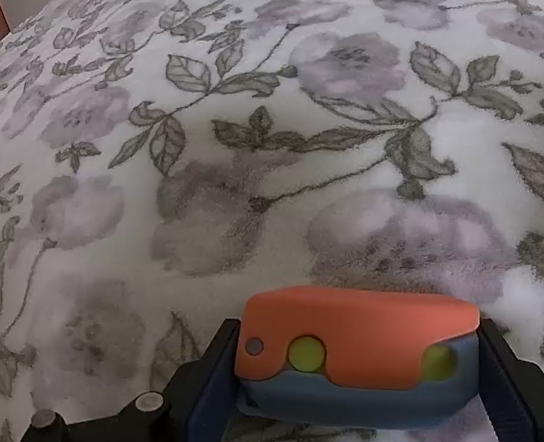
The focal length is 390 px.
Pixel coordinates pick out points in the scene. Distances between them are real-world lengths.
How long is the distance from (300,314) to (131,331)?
0.072 meters

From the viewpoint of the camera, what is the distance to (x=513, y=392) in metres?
0.069

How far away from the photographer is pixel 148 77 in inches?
9.09

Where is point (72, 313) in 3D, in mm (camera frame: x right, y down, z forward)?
(-87, 38, 146)

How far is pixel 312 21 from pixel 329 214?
15.6cm

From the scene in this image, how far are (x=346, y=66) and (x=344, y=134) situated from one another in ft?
0.178

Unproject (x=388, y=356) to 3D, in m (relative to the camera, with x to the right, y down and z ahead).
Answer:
(0.030, 0.036, 0.094)

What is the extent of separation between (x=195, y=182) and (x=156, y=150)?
3.6 centimetres

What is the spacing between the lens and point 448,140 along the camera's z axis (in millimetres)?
157

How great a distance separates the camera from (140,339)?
0.134 meters

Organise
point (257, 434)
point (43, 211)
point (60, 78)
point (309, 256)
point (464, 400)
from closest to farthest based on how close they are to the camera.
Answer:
point (464, 400)
point (257, 434)
point (309, 256)
point (43, 211)
point (60, 78)

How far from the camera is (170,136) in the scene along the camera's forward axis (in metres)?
0.192

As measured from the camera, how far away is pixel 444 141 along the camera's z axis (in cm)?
15.7

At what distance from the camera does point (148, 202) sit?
170 mm

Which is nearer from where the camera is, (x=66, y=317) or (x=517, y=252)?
(x=517, y=252)

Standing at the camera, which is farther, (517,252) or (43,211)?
(43,211)

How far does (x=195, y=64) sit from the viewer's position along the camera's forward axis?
22.7 centimetres

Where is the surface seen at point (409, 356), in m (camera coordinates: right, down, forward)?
(0.035, 0.036, 0.093)

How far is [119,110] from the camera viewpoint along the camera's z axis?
0.711 feet

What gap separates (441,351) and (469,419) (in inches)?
1.21

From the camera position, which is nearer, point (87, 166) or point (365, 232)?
point (365, 232)

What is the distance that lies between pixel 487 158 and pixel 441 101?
0.041 metres

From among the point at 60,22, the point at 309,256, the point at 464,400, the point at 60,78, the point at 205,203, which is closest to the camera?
the point at 464,400
